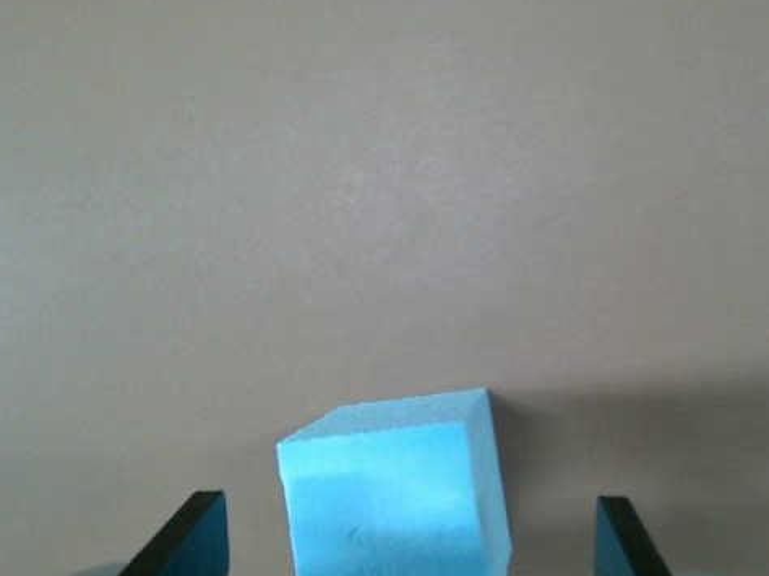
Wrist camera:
**Question:** How much does the wrist need to advance for the fingertips to be even with the small light sky-blue matte cube?
**Answer:** About 1.6 cm, forward only.

**Question:** Side offset from my fingertips to the small light sky-blue matte cube?
**Answer:** Maybe 0.7 cm left.

